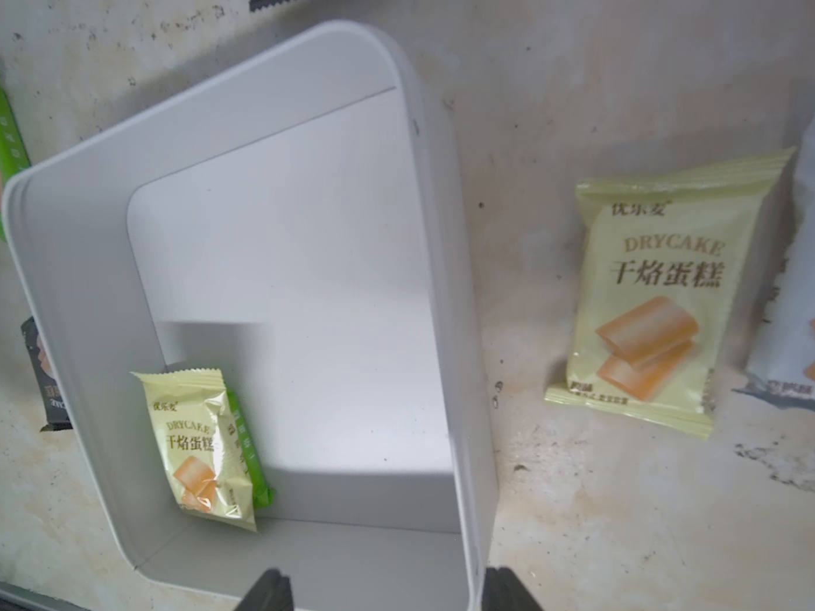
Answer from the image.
* **the yellow packet long side:** 78 millimeters
